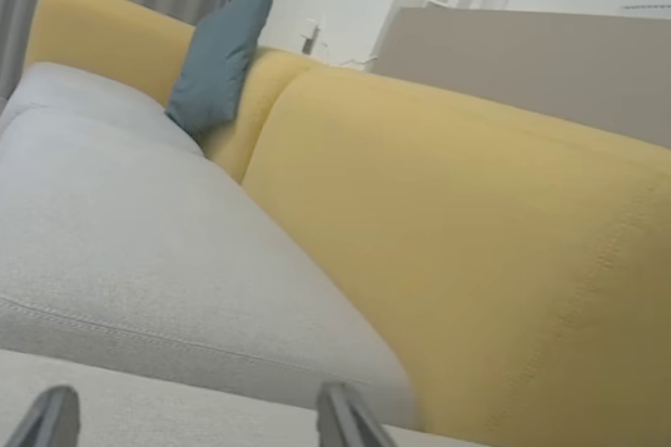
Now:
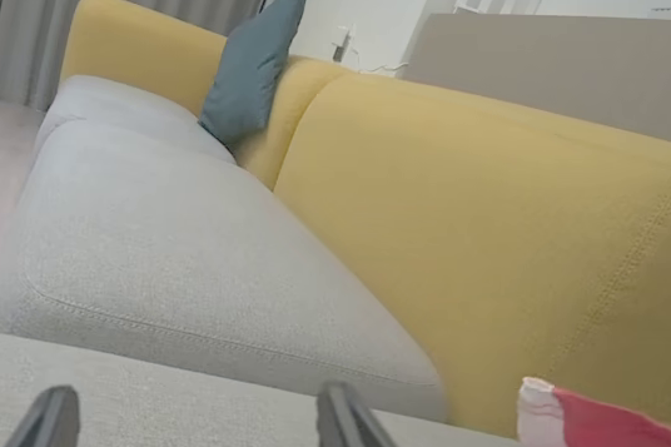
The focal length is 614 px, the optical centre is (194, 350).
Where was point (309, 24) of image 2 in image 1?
[278, 15]
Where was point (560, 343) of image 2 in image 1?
[531, 347]
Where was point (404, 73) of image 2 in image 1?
[374, 66]
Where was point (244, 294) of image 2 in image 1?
[211, 294]
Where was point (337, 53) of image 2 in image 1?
[306, 45]
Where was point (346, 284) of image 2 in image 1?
[315, 283]
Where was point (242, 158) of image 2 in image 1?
[210, 150]
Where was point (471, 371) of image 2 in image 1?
[442, 373]
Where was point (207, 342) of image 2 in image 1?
[171, 345]
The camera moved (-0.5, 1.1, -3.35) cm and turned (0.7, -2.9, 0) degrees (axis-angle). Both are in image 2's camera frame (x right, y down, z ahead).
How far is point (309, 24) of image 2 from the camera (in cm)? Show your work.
Same point in image 1: (278, 15)
Lens distortion: small
Corrected for the turn = (278, 15) rotated by (-0.7, 2.9, 0) degrees = (309, 22)
Disparity in y = 22 - 24 = -2 px, too small to triangulate
Depth ≈ 265.8 cm
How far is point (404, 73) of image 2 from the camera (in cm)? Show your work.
Same point in image 1: (374, 66)
Lens distortion: small
Corrected for the turn = (374, 66) rotated by (-0.7, 2.9, 0) degrees = (407, 71)
Disparity in x = 407 - 404 = 3 px, too small to triangulate
Depth ≈ 180.5 cm
